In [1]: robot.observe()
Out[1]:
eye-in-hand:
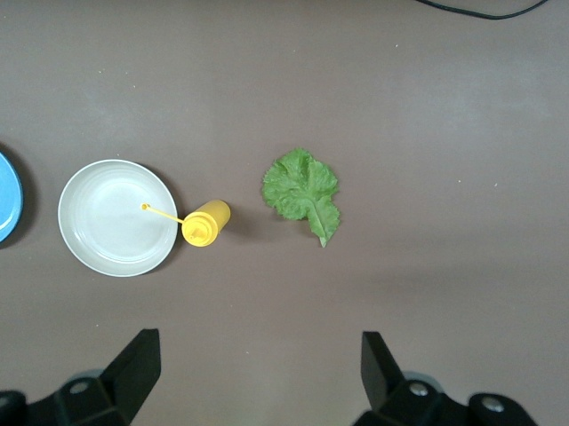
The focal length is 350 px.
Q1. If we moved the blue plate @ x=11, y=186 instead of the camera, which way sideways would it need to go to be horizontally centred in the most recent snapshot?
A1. right

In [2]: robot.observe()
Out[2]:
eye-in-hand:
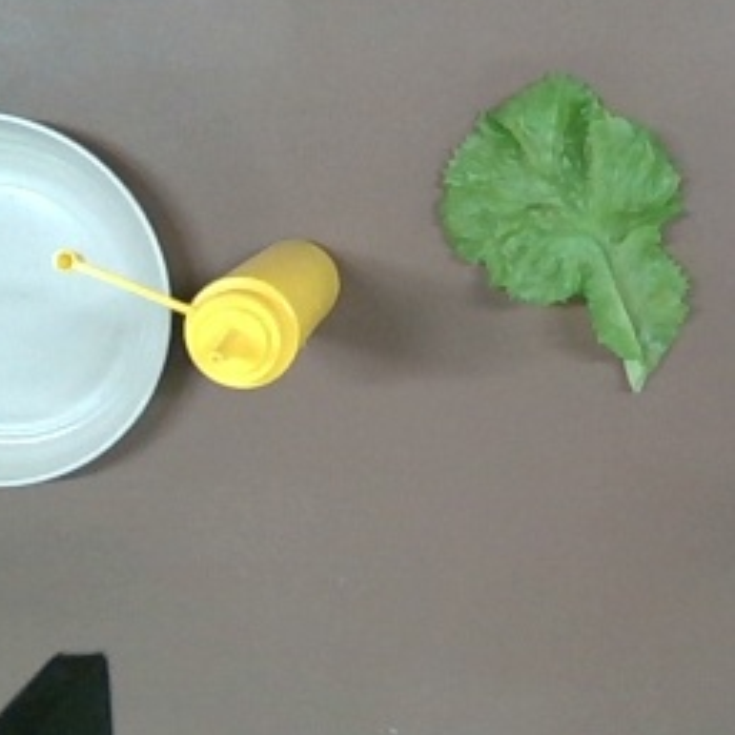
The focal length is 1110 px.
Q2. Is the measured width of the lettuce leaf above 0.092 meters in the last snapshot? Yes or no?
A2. yes

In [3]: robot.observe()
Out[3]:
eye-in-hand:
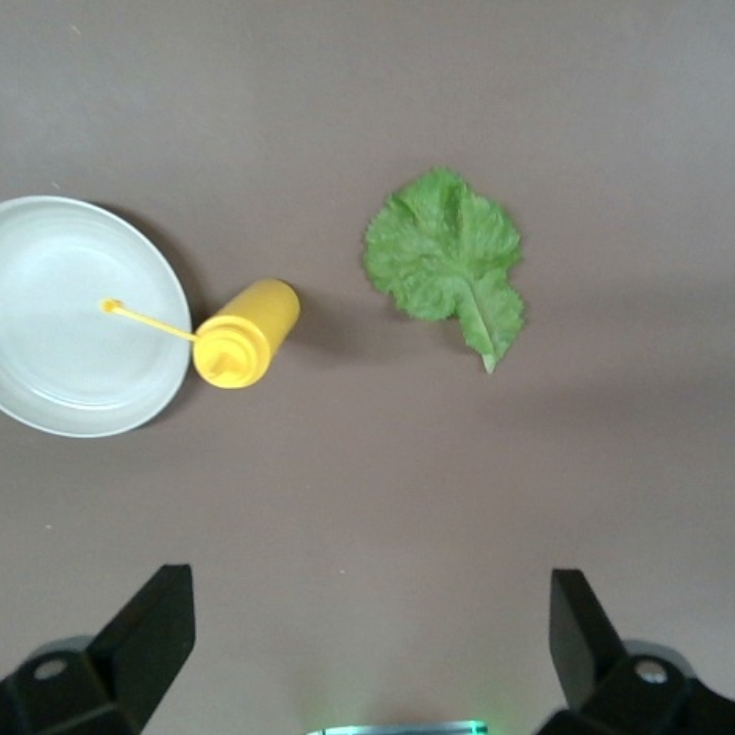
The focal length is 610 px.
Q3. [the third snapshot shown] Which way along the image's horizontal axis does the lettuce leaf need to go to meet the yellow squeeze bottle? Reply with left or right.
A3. left

